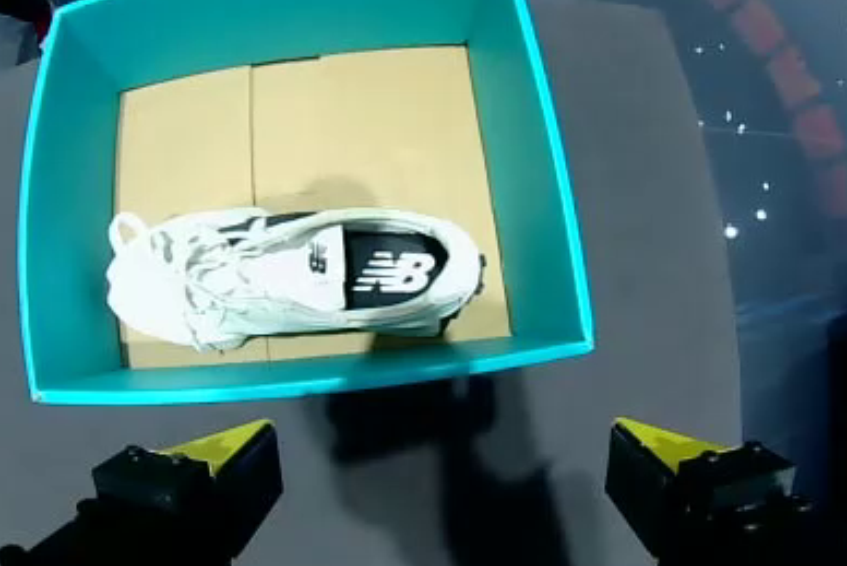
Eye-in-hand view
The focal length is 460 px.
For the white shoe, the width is 0.08 meters.
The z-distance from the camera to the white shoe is 0.28 meters.
